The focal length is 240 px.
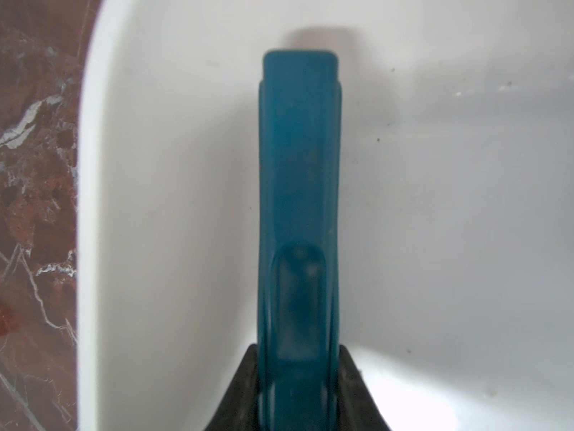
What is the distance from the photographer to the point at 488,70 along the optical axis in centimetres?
7.8

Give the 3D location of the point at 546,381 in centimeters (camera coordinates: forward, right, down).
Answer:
(7.8, 8.8, 5.2)

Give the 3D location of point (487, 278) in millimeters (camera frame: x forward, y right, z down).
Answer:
(83, 71, 21)

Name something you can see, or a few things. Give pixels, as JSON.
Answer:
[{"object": "storage box", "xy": [84, 224]}]

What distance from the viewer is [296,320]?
70mm

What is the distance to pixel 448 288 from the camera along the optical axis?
0.088 metres

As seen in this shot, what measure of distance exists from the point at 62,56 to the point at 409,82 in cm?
23.3

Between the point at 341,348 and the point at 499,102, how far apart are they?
0.313ft

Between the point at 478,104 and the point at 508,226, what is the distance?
0.040m

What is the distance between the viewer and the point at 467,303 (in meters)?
0.086

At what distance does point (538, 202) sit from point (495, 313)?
3.8 cm

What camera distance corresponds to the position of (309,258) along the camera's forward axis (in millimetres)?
68

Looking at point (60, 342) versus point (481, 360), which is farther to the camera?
point (60, 342)

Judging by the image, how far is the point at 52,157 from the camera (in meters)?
0.189

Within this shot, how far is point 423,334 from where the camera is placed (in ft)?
0.302

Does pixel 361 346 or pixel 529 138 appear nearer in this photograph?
pixel 529 138

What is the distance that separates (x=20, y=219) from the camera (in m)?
0.212
